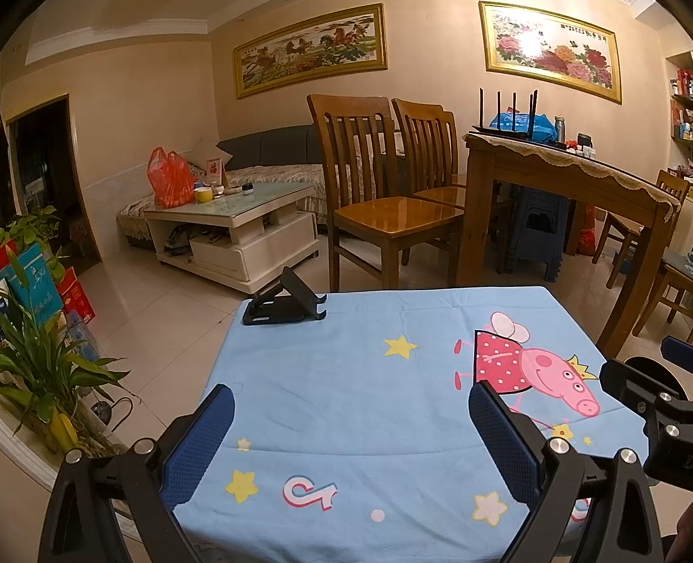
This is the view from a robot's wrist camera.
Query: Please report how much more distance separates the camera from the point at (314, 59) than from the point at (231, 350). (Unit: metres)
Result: 1.83 m.
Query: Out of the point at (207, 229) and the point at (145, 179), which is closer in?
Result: The point at (207, 229).
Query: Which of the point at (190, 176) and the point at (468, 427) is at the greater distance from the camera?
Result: The point at (190, 176).
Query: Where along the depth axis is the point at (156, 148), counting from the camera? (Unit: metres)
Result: 1.48 m.
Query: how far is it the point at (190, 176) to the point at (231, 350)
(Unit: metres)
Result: 1.71 m.
